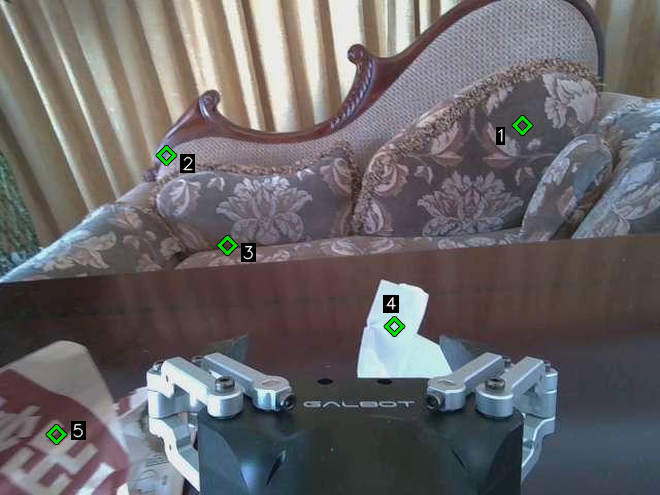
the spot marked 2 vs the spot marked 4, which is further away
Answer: the spot marked 2
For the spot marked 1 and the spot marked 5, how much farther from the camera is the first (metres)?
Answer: 0.98 m
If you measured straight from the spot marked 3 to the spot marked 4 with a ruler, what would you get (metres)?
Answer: 1.23 m
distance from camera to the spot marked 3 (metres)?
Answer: 1.39 m
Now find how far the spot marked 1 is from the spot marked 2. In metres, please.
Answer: 1.26 m
